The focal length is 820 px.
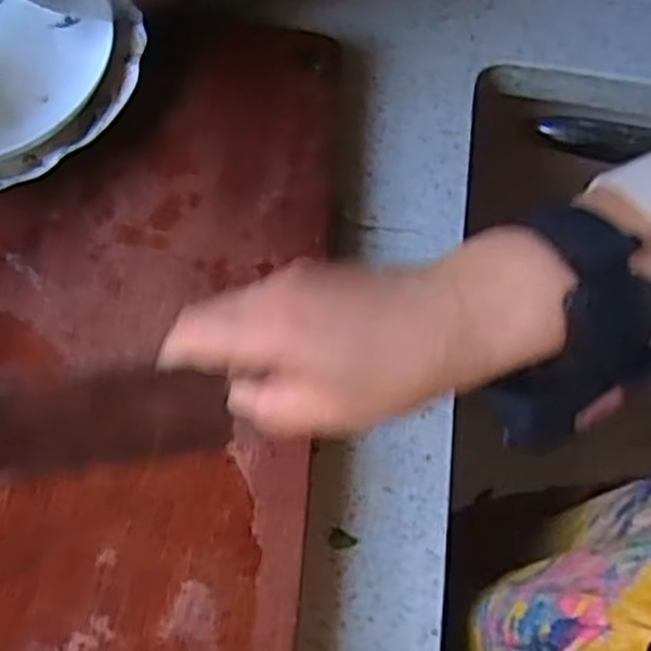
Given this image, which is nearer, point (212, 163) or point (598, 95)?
point (212, 163)

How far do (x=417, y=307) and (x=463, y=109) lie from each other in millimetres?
318

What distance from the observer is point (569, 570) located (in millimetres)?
441

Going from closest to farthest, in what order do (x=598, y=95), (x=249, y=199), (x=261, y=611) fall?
1. (x=261, y=611)
2. (x=249, y=199)
3. (x=598, y=95)

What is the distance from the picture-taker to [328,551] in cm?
48.9

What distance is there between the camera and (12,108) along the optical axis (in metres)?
0.49

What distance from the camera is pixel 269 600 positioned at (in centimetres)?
43.8

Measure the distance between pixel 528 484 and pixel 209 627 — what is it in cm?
40.7

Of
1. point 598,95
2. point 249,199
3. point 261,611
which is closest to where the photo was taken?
point 261,611

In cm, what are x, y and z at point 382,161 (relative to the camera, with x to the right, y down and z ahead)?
(3.8, -11.6, 58.2)

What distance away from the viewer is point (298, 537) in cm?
45.2

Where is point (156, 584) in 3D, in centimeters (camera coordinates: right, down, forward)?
(-8.8, 12.9, 43.0)

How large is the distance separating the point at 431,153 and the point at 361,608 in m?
0.30

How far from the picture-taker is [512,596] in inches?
18.18

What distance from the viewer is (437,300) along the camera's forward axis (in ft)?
1.10

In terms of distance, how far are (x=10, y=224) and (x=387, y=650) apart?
31.5cm

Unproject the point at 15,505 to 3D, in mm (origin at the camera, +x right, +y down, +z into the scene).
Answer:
(-164, 94, 427)

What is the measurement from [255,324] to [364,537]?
0.661ft

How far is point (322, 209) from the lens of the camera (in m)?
0.53

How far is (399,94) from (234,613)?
36.9 cm

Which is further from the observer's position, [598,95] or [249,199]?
[598,95]

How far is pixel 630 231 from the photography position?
339 mm
